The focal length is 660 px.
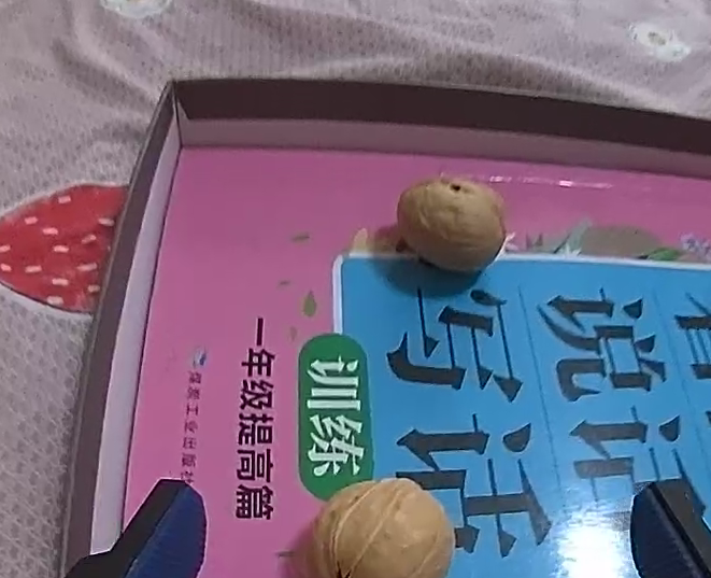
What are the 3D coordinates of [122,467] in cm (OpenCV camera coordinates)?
(-6.1, 4.5, 16.1)

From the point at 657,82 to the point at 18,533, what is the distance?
322mm

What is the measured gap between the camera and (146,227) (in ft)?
0.644

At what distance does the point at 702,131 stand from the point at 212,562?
0.782ft

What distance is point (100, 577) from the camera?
0.277 feet

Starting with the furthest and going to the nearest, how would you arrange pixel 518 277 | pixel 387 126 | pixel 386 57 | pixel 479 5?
pixel 479 5
pixel 386 57
pixel 387 126
pixel 518 277

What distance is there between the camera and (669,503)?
0.093 meters

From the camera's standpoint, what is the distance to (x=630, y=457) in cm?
17.6

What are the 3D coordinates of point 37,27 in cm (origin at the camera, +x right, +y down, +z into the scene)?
(-15.7, -12.7, 28.0)

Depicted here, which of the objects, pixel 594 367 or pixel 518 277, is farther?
pixel 518 277

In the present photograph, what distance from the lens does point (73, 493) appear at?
135 millimetres

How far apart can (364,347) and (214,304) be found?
1.86 inches

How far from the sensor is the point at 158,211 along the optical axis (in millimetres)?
208

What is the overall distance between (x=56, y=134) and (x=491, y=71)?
0.588 ft

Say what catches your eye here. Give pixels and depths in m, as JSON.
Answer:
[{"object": "shallow grey box", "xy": [146, 178], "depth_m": 0.196}]

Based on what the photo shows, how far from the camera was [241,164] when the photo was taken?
0.233 metres

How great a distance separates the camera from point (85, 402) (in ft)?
0.485

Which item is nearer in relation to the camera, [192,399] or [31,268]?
[192,399]
